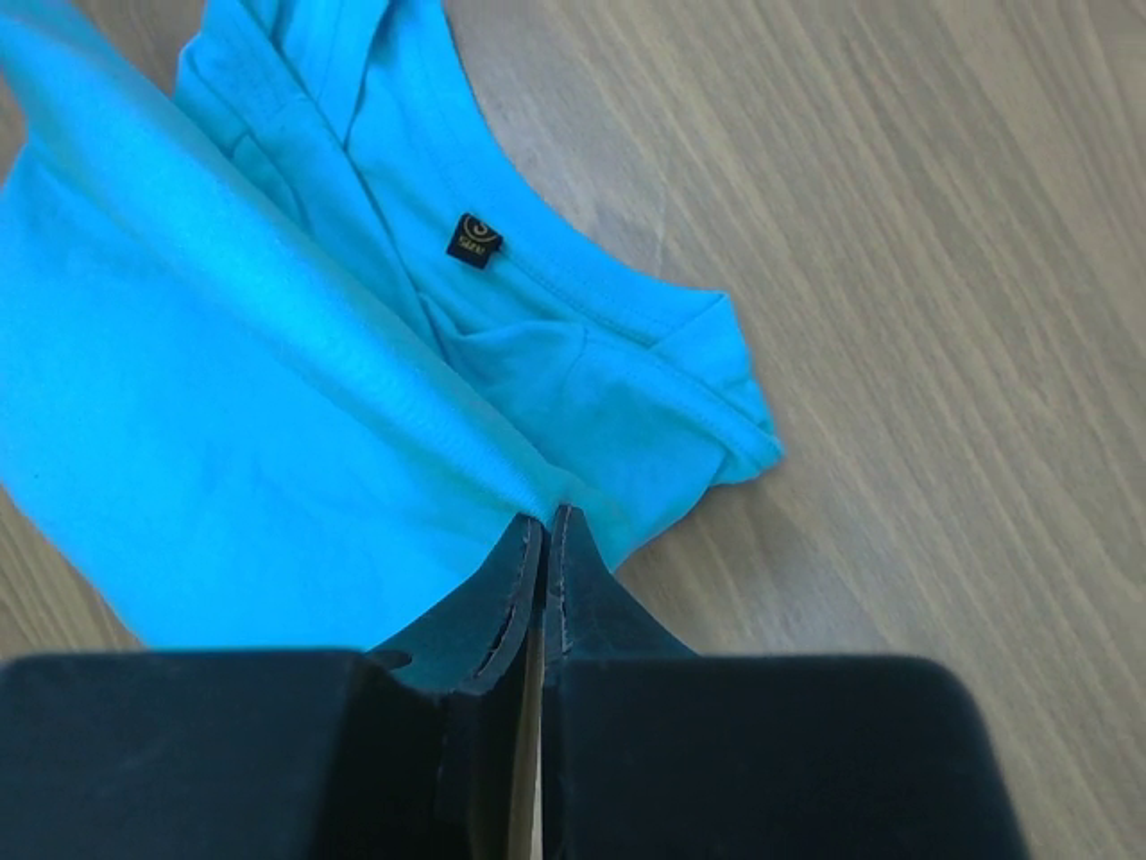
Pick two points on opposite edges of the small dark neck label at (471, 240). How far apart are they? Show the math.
Physical size: about 1.5 cm
Opposite edges: (455, 232), (493, 252)
Size in pixels = sqrt((493 - 455)^2 + (252 - 232)^2) = 43 px
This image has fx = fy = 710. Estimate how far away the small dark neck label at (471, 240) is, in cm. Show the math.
Depth = focal length * physical size / size in pixels = 710 * 1.5 / 43 = 24.8 cm
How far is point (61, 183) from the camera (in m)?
0.226
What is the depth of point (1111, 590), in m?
0.222
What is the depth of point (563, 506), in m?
0.150
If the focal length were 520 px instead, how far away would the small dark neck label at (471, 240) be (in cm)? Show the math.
Depth = focal length * physical size / size in pixels = 520 * 1.5 / 43 = 18.1 cm
